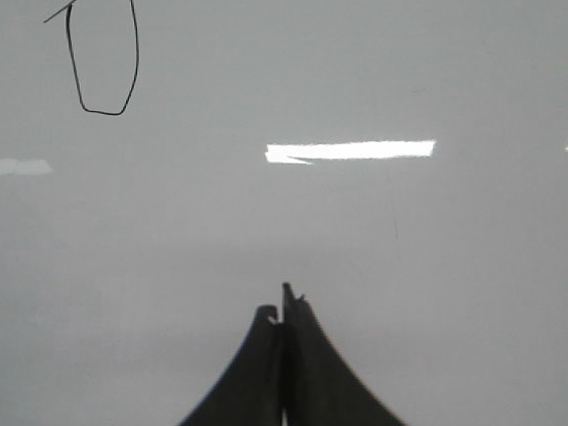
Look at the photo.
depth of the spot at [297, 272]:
355 mm
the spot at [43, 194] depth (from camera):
366 mm
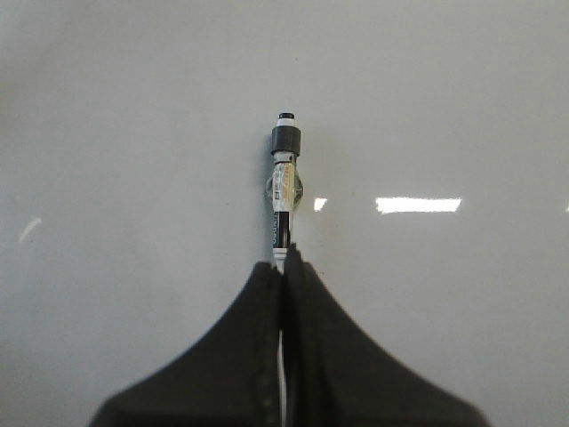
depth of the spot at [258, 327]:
85 mm
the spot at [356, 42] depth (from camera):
385 mm
